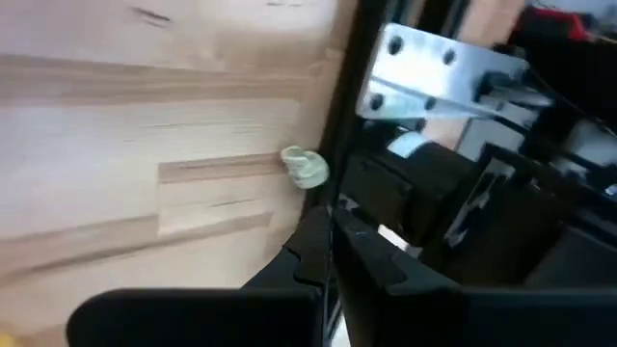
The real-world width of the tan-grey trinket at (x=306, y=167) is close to 0.02 meters.
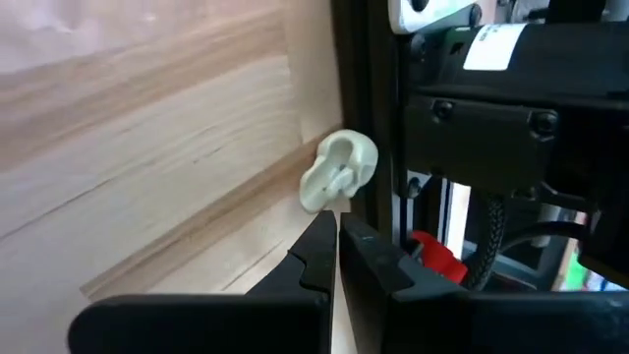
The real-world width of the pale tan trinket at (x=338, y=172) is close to 0.02 meters.
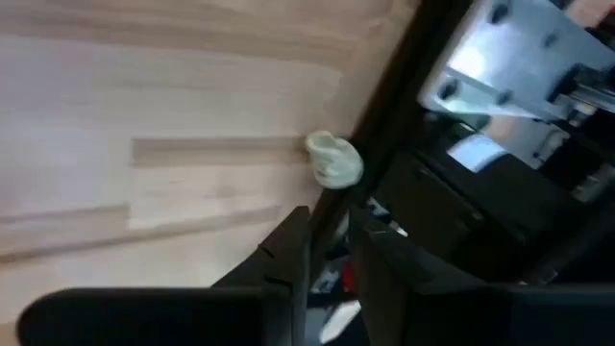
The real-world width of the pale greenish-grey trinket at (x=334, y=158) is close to 0.02 meters.
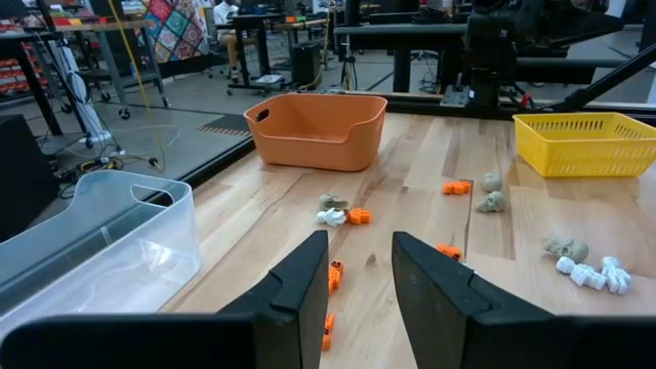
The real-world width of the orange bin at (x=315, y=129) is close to 0.19 meters.
